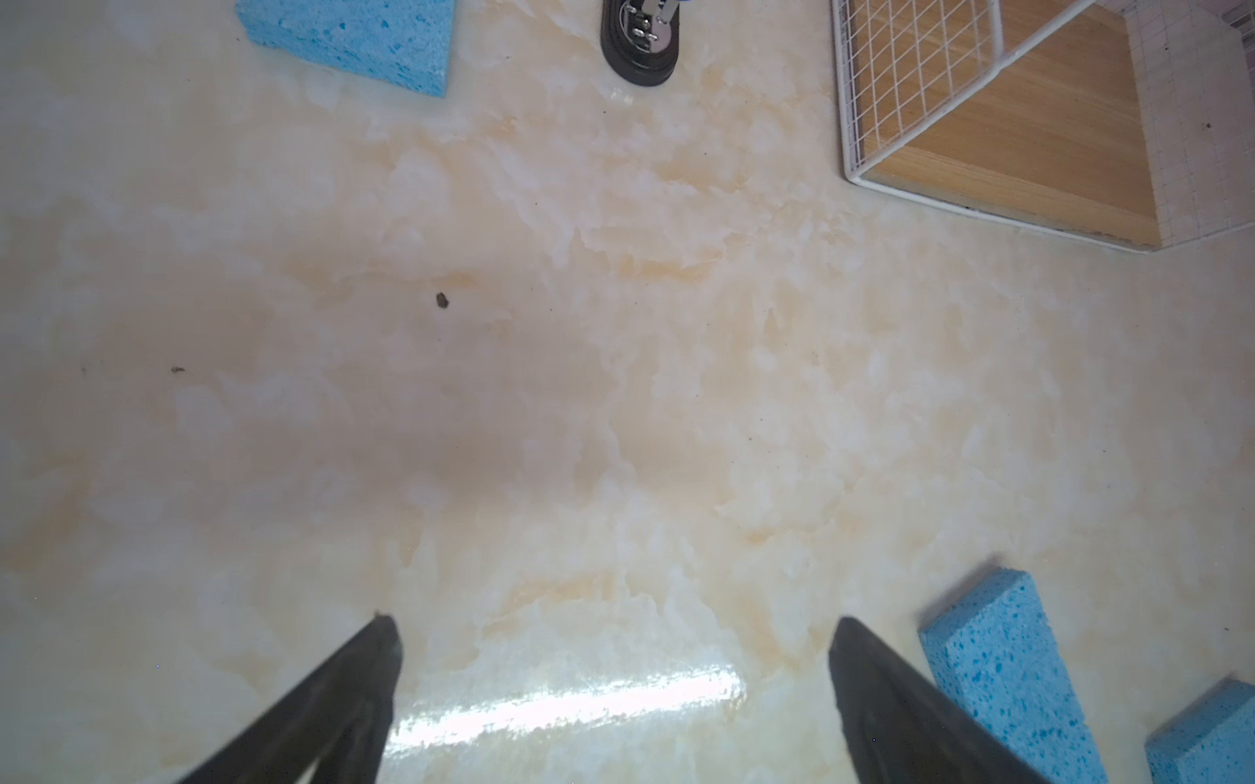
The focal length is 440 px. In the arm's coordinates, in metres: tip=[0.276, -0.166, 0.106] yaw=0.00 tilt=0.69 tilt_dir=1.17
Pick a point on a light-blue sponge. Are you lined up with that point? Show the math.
Light-blue sponge: at (991, 649)
Spot straight below the gripper: (535, 559)
Offset right in the image: about 0.246 m
Offset up in the image: about -0.056 m
Image right, in the arm's axes = (cos(yaw), sin(yaw)) = (cos(0.00), sin(0.00)) = (1.000, 0.000)
Image up, in the arm's axes = (-sin(yaw), cos(yaw)) = (0.000, 1.000)
Move = offset right * image right + offset up * image up = 0.246 * (1.000, 0.000) + (-0.056) * (0.000, 1.000) = (0.246, -0.056) m
Target = tip + move = (0.276, -0.166) + (0.246, -0.056) = (0.522, -0.222) m
Length of the move = sqrt(0.246^2 + (-0.056)^2) = 0.252 m
Lined up (within 0.02 m)? 0.252 >= 0.02, so no
